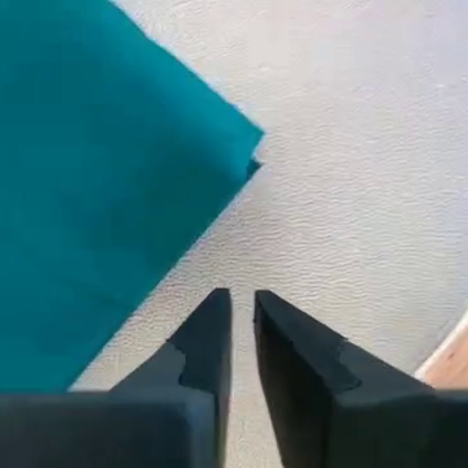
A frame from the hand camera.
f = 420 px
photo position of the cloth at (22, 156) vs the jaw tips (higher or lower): higher
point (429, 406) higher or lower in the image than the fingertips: lower
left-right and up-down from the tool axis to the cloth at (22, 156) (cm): 6.8 left and 3.5 up
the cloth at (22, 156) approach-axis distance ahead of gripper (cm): 3.3
